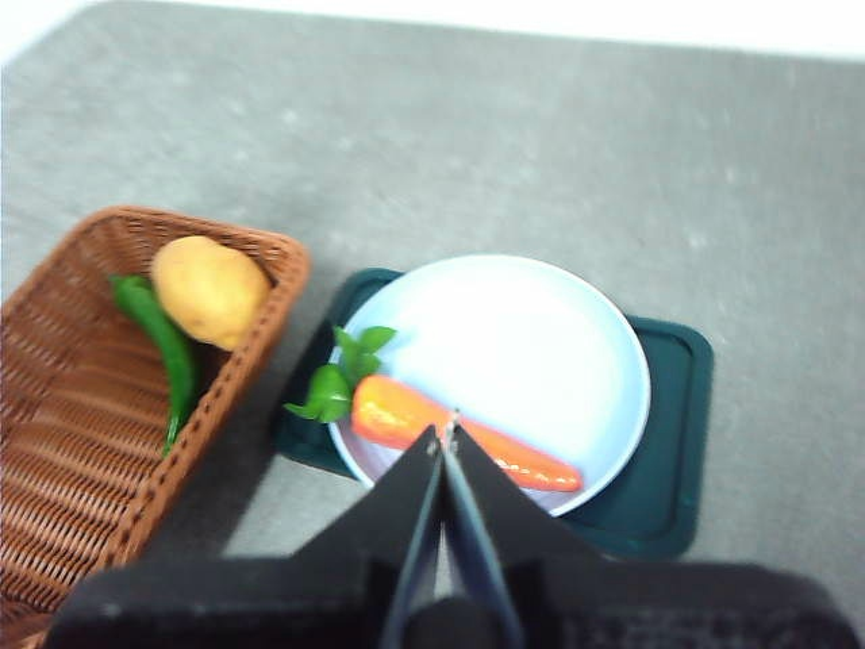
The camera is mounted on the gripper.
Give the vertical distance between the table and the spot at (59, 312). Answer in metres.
approx. 0.040 m
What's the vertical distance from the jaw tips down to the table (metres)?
approx. 0.233 m
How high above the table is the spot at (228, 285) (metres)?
approx. 0.068 m
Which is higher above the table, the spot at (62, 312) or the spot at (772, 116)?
the spot at (62, 312)
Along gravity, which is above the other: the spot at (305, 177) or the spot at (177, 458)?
the spot at (177, 458)
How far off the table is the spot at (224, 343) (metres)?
approx. 0.039 m
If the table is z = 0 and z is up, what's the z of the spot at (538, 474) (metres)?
approx. 0.030 m
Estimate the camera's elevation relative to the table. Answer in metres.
approx. 0.348 m
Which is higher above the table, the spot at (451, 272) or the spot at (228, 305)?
the spot at (228, 305)
